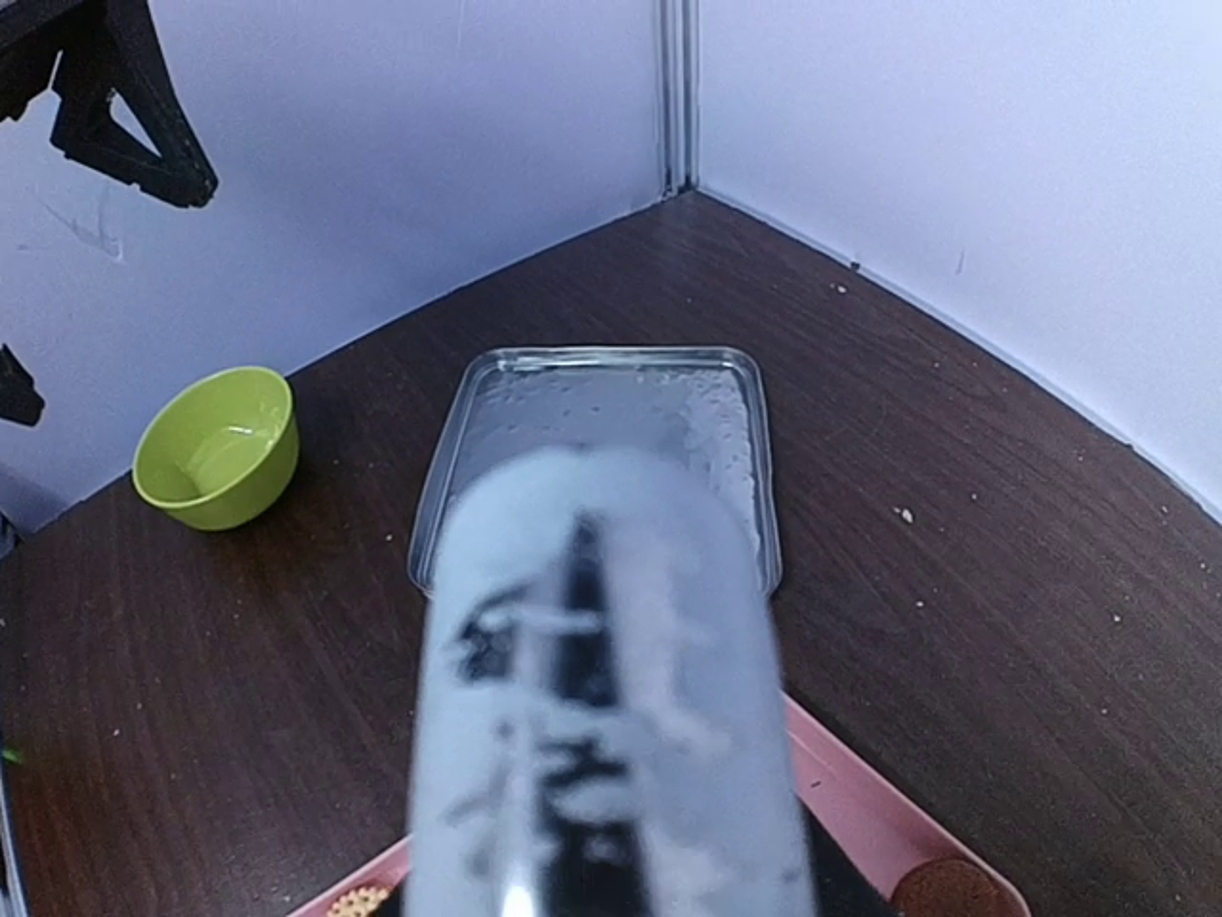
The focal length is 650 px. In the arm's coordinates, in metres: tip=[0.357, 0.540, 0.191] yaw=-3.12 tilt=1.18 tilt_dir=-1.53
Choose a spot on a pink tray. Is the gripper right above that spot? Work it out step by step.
Pink tray: pixel (871, 820)
Spot straight below the gripper: (650, 896)
Gap right in the picture ≈ 0.093 m
Gap up in the picture ≈ 0.023 m
Picture right, in the arm's axes = (cos(yaw), sin(yaw)) = (cos(-3.12), sin(-3.12)) = (-1.000, -0.022)
Picture up, in the arm's axes = (-sin(yaw), cos(yaw)) = (0.022, -1.000)
Move = gap right × picture right + gap up × picture up = 0.093 × (-1.000, -0.022) + 0.023 × (0.022, -1.000) = (-0.092, -0.025) m
Goal = tip + move = (0.357, 0.540) + (-0.092, -0.025) = (0.265, 0.515) m
Length of the move = √((-0.092)² + (-0.025)²) = 0.095 m
Lined up (within 0.02 m)? 0.095 ≥ 0.02, so no
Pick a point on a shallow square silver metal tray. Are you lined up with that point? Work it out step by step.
Shallow square silver metal tray: pixel (690, 405)
Spot straight below the gripper: (650, 896)
Gap right in the picture ≈ 0.032 m
Gap up in the picture ≈ 0.266 m
Picture right, in the arm's axes = (cos(yaw), sin(yaw)) = (cos(-3.12), sin(-3.12)) = (-1.000, -0.022)
Picture up, in the arm's axes = (-sin(yaw), cos(yaw)) = (0.022, -1.000)
Move = gap right × picture right + gap up × picture up = 0.032 × (-1.000, -0.022) + 0.266 × (0.022, -1.000) = (-0.026, -0.267) m
Goal = tip + move = (0.357, 0.540) + (-0.026, -0.267) = (0.331, 0.273) m
Length of the move = √((-0.026)² + (-0.267)²) = 0.268 m
Lined up (within 0.02 m)? 0.268 ≥ 0.02, so no
